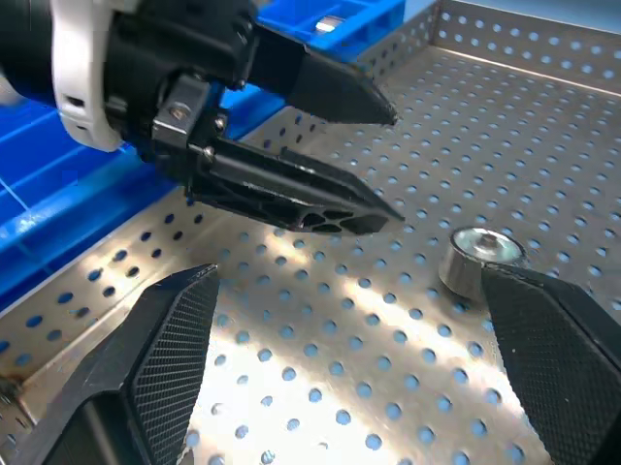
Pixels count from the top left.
| camera-to-pixel [546, 295] distance | 8 centimetres. |
| pixel [45, 212] vs pixel [200, 39] depth delta | 6 centimetres. |
| deeper object, pixel [95, 28] vs pixel [89, 288] | Pixel [89, 288]. |
| line length pixel [546, 295] to pixel [89, 288] | 20 centimetres. |
| nearer of pixel [363, 299] and pixel [258, 124] | Pixel [363, 299]. |
| Euclidean pixel [45, 212]–pixel [95, 28] | 11 centimetres. |
